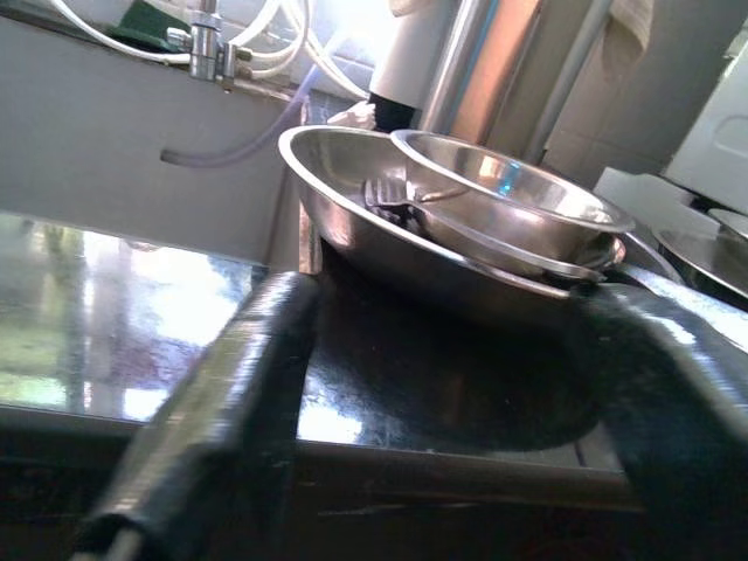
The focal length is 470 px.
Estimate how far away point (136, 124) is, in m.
0.53
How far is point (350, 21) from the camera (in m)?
0.54
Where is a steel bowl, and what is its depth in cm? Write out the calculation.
Position in the image: (552, 230)
Edges: (406, 162), (600, 234)
Size in the image = sqrt((600 - 406)^2 + (234 - 162)^2) = 207 px
Actual size: about 8.9 cm
Distance = focal length * actual size / size in the image = 470 * 8.9 / 207 = 20.2 cm
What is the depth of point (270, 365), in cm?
6.8
